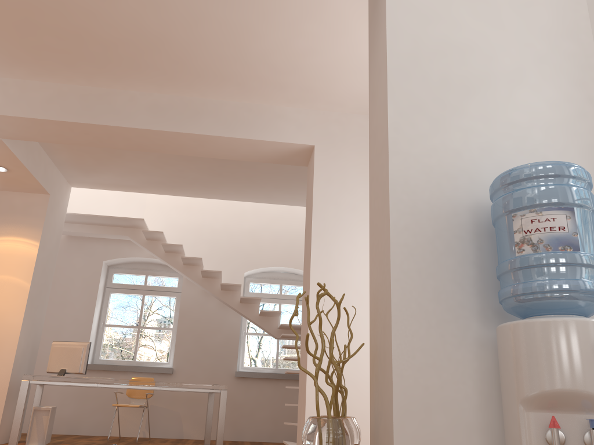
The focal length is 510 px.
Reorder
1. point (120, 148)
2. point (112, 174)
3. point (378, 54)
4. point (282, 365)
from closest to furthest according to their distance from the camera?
point (378, 54), point (120, 148), point (112, 174), point (282, 365)

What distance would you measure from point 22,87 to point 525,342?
4.92 metres

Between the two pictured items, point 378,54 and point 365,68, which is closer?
point 378,54

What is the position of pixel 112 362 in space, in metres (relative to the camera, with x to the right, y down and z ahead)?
(-2.94, 2.23, 8.20)

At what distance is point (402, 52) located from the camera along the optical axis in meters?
2.53

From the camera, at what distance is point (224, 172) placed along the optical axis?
673 cm

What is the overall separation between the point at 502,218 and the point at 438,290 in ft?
1.30

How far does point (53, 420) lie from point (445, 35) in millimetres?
6274

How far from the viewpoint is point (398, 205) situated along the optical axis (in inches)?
88.9

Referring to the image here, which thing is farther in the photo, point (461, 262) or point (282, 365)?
point (282, 365)

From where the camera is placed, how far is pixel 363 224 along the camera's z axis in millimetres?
4858

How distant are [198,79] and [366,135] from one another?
1.73m

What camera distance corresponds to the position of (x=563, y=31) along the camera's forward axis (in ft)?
8.86

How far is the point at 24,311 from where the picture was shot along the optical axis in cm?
616

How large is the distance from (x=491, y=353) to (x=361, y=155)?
323 centimetres

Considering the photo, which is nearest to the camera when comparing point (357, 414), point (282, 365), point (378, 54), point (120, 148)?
point (378, 54)

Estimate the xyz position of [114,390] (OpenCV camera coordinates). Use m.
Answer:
(-2.75, 2.54, 7.76)

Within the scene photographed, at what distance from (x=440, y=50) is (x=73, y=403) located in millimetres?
7388

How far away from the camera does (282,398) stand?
801 cm

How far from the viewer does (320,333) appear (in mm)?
2151

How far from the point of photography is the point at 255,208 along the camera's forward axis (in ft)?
29.5

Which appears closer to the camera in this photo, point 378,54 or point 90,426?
point 378,54

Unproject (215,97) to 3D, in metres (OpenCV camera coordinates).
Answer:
(-0.80, -1.23, 5.07)
